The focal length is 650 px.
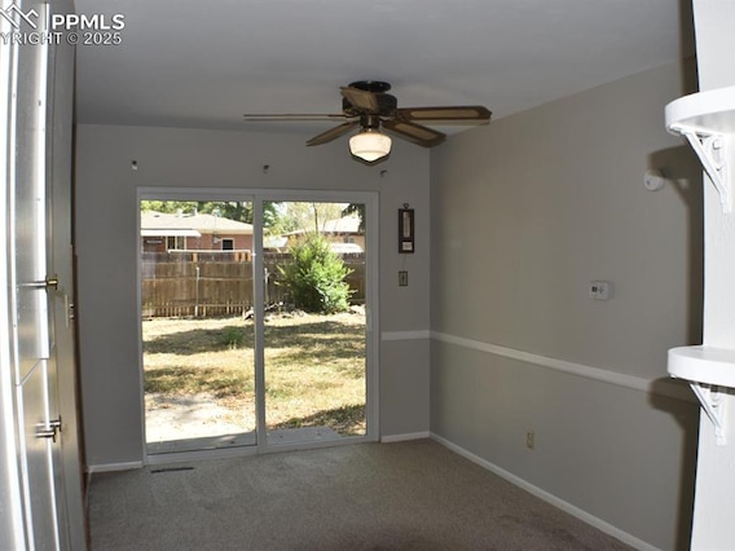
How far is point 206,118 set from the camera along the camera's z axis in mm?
4571

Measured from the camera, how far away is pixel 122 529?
12.4 feet

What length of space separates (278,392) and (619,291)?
111 inches

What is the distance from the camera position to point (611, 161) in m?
3.60

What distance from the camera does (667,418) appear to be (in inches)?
129

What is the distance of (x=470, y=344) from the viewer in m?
4.99

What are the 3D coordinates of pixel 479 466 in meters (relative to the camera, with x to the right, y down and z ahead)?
(0.82, 1.40, 4.80)

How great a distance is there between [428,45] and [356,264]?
8.64ft

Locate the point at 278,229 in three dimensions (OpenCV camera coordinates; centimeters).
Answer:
(-71, -37, 524)

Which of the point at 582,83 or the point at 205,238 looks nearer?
the point at 582,83

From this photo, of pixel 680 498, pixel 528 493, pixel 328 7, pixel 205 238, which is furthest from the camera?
pixel 205 238

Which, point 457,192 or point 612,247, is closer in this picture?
point 612,247

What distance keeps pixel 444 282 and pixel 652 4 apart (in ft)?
10.3

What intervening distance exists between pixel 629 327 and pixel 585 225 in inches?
26.1

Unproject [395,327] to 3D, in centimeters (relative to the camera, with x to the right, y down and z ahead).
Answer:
(23, 44, 549)

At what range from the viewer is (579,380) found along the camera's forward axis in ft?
12.7

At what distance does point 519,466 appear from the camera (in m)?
4.43

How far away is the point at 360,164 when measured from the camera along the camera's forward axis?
5.39 metres

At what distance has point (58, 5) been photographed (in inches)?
77.5

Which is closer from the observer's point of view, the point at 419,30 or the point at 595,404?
the point at 419,30

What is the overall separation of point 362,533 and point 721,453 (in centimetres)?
277

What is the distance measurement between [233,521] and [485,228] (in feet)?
8.59

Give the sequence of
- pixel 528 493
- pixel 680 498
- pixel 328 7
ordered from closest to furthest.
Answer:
pixel 328 7 → pixel 680 498 → pixel 528 493
